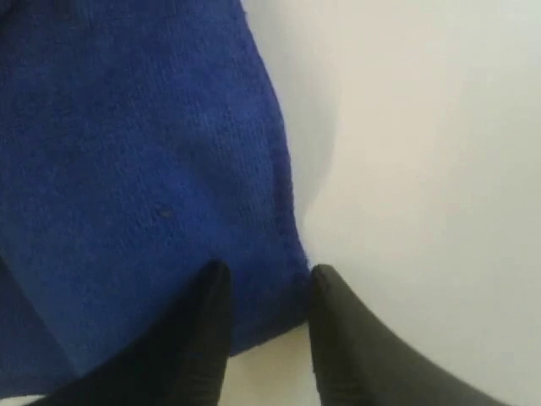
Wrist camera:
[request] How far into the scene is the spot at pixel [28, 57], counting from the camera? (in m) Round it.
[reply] Around 0.11 m.
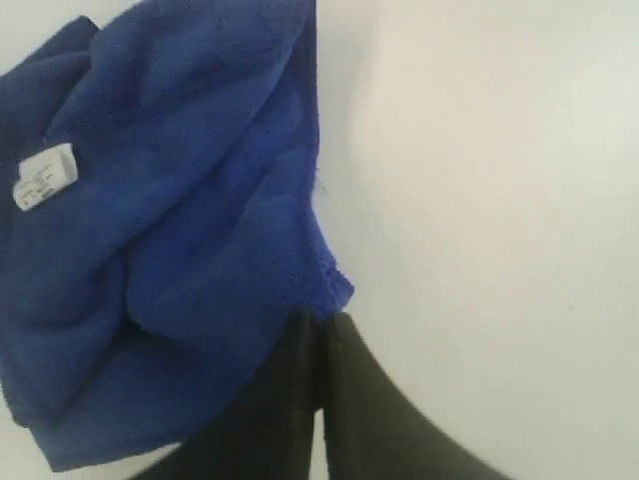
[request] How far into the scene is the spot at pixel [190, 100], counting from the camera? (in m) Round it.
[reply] Around 0.19 m.
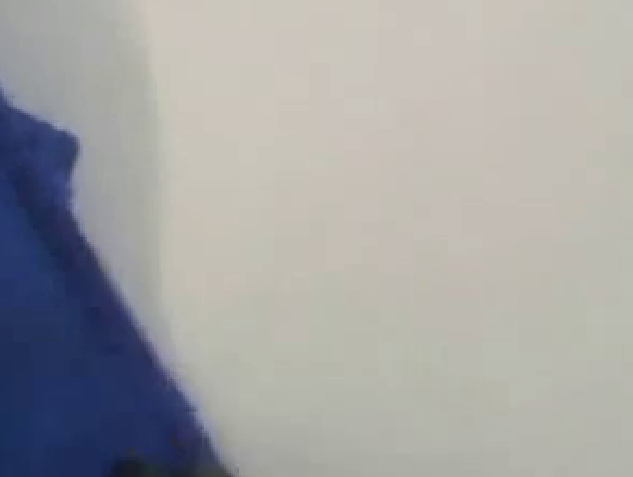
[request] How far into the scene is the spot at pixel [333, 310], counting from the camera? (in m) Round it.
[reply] Around 0.13 m.
